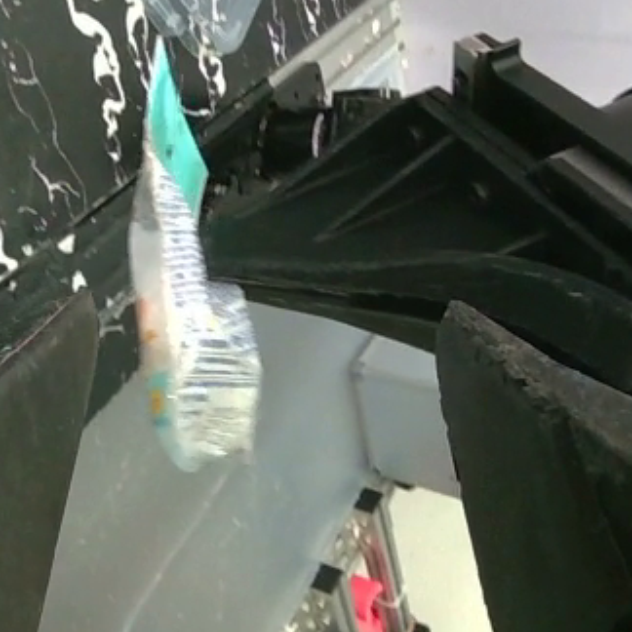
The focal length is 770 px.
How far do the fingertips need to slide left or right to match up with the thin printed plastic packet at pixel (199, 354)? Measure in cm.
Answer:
1.4cm to the left
